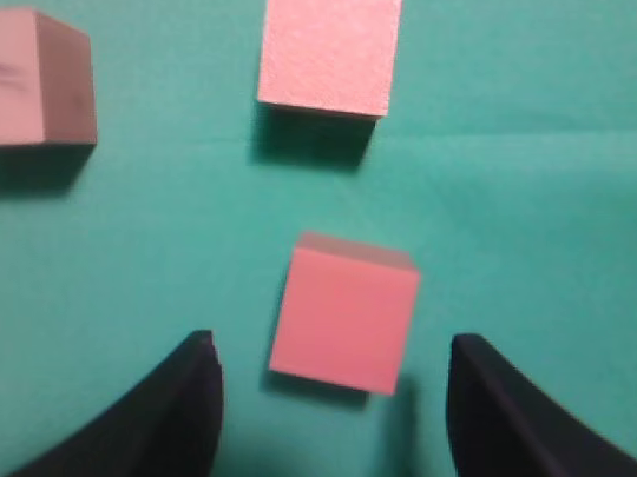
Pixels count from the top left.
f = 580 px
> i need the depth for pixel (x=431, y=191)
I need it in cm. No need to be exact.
approx. 16 cm
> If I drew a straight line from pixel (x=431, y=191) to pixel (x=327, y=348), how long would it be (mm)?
approx. 53 mm
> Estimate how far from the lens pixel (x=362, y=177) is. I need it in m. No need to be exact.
approx. 0.16 m
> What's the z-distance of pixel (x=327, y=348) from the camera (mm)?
approx. 135 mm
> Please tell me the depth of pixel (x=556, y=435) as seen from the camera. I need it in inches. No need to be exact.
approx. 3 in
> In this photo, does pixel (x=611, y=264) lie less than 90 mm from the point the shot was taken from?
nope
